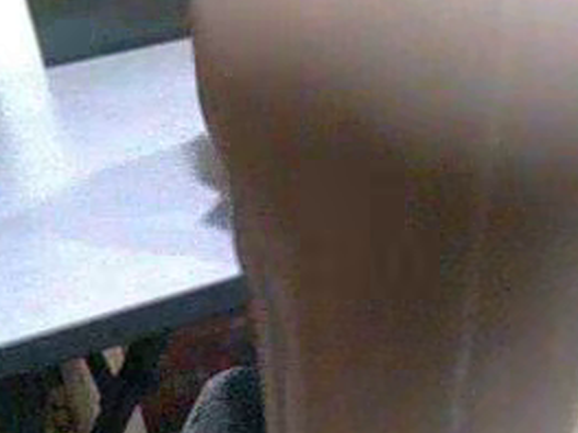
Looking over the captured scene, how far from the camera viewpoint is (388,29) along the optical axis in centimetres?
4.9

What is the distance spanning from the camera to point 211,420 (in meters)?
0.070

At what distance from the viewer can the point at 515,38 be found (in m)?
0.048

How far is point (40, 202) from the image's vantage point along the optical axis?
0.636 meters

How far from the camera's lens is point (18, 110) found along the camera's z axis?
2.855 ft

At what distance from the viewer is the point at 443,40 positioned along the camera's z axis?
4.8 cm

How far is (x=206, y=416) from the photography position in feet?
0.234

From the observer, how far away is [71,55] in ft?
3.342
